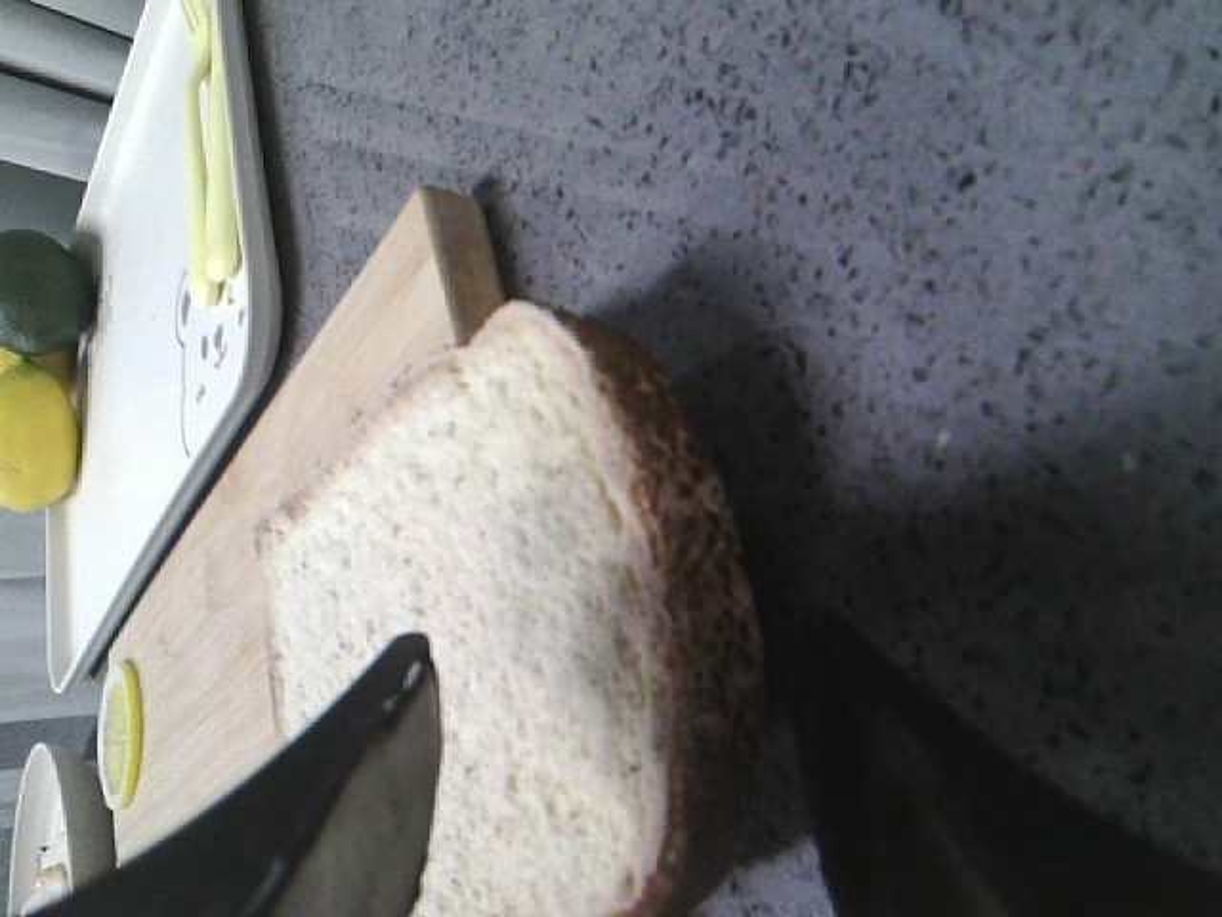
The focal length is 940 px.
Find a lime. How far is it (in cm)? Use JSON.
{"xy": [48, 304], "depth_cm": 55.7}
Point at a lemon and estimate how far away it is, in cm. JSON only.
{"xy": [41, 434], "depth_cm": 56.4}
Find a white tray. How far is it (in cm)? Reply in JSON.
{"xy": [176, 373], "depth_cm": 42.7}
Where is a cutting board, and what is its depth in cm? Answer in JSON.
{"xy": [422, 295], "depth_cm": 21.5}
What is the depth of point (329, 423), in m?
0.25
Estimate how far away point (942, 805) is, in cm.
7.5
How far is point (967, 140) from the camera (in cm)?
13.0
